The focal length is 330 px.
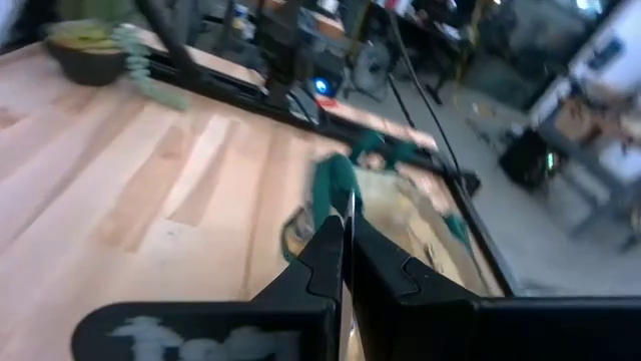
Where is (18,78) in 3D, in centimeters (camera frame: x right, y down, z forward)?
(-37.5, -12.4, 40.4)

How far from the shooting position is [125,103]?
44.8 cm

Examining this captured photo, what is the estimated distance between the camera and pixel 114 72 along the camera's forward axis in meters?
0.449

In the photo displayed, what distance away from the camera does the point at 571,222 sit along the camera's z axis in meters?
2.835

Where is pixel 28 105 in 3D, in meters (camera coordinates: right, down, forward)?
(-0.337, -0.084, 0.376)

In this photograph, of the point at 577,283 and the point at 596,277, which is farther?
the point at 596,277

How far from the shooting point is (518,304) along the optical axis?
0.118 ft

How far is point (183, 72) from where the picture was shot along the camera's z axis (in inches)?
20.81

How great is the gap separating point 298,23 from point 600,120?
3414 mm

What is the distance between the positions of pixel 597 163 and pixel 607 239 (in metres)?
0.695

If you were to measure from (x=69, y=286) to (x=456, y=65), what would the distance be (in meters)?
5.017

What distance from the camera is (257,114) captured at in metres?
0.565

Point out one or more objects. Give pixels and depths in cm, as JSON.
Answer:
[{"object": "blurred bag", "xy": [402, 201], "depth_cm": 27.1}]

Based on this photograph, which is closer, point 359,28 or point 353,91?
point 353,91

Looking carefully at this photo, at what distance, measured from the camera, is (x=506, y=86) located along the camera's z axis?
4758 mm

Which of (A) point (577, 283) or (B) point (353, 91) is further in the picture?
(B) point (353, 91)

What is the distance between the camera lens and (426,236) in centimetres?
25.7

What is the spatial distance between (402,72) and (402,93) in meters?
0.724
